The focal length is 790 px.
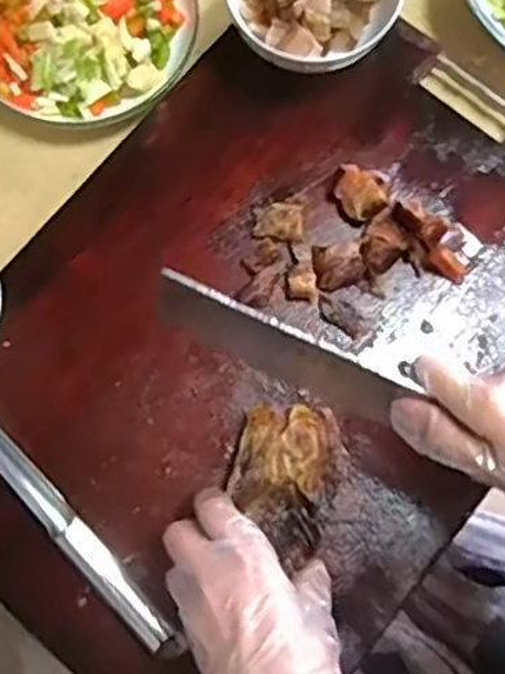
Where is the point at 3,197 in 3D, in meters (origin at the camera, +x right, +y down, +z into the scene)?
(-0.190, -0.107, 0.593)

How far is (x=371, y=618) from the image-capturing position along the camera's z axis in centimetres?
51.7

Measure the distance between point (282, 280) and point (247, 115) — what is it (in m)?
0.13

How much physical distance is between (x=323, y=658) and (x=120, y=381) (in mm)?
219

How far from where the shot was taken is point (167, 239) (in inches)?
22.03

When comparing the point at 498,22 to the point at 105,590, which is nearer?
the point at 105,590

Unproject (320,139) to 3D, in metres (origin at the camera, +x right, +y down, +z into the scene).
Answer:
(0.050, -0.145, 0.570)

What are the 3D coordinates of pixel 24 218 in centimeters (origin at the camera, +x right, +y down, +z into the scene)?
(-17.3, -9.0, 59.0)

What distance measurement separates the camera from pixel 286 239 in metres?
0.54

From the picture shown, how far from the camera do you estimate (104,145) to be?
1.952ft

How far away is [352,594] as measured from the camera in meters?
0.52

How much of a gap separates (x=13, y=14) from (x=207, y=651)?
456 millimetres

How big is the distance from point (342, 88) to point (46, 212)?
242 millimetres

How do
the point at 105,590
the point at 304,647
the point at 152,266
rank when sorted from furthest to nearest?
the point at 152,266 > the point at 105,590 > the point at 304,647

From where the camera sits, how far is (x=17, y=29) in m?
0.57

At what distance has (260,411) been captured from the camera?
520mm

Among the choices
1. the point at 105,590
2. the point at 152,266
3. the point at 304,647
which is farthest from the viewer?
the point at 152,266

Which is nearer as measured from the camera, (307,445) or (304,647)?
(304,647)

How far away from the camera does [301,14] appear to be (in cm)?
53.1

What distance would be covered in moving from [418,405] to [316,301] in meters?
0.13

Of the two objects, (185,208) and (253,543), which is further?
(185,208)

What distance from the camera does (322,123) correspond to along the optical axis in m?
0.57

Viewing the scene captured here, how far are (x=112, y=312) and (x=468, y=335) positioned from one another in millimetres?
245
